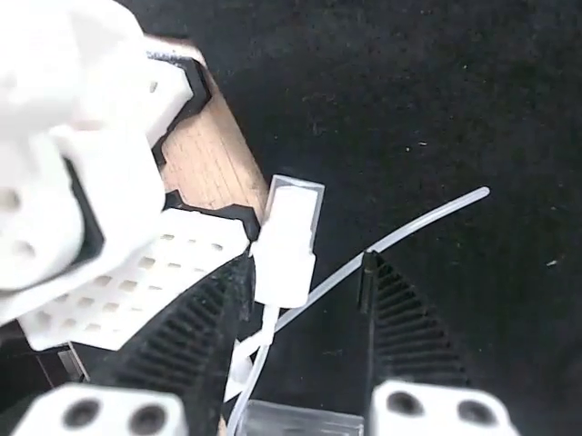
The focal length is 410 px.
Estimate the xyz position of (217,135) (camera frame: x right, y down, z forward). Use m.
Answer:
(-0.025, -0.028, 0.151)

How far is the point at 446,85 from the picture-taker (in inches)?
5.47

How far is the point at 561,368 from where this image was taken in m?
0.155

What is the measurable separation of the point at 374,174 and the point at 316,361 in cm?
7.8

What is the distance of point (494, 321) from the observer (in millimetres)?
154

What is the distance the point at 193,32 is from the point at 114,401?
0.119 metres

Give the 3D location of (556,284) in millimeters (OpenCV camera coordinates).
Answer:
(97, 26, 149)

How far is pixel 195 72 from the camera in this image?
0.140 meters

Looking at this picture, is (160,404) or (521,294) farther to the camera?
(521,294)

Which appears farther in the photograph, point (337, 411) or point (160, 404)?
point (337, 411)

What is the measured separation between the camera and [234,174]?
0.154 m

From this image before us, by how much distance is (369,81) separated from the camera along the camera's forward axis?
141 mm

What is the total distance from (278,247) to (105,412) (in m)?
0.068

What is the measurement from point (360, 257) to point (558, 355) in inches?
3.25

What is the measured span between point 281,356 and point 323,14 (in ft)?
0.422

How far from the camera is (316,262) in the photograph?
0.156 meters

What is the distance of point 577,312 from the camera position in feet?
0.492

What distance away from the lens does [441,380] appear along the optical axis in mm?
84

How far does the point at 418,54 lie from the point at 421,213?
0.178 feet

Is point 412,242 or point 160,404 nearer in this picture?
point 160,404

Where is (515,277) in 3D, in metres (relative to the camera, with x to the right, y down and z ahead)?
(0.083, 0.023, 0.150)
